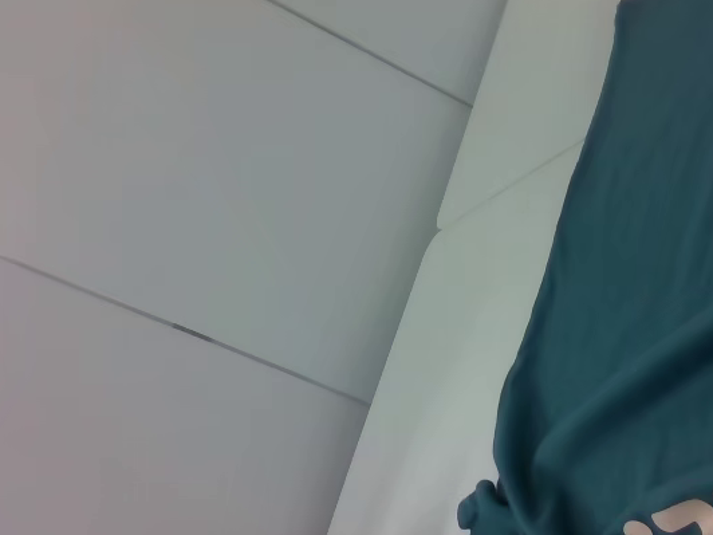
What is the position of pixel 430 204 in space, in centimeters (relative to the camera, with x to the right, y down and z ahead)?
(9.3, -7.9, 100.8)

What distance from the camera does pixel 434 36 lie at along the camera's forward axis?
1.042m

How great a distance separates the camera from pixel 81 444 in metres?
0.856

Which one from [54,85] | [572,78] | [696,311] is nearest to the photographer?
[696,311]

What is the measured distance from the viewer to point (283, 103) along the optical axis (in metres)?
0.972

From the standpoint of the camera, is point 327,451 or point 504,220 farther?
point 327,451

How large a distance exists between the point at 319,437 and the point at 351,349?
4.23 inches

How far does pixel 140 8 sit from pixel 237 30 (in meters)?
0.110

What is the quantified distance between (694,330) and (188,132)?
0.687 m

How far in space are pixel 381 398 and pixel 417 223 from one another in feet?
0.766

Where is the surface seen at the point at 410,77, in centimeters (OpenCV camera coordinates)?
(6.9, -24.1, 102.7)

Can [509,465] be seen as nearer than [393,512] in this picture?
Yes

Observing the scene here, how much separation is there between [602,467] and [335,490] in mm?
541

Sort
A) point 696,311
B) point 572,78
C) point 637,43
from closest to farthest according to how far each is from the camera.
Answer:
point 696,311, point 637,43, point 572,78

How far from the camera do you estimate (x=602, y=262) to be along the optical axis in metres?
0.523

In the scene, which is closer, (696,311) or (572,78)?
(696,311)

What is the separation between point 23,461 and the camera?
83.8cm

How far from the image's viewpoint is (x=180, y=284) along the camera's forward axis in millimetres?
908

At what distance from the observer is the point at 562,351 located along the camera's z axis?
20.70 inches

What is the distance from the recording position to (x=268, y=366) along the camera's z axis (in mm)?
926

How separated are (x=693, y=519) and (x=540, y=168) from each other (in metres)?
0.422

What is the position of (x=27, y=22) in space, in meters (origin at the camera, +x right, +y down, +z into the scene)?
(-0.354, -0.265, 0.899)

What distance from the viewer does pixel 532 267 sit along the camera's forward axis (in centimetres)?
64.3
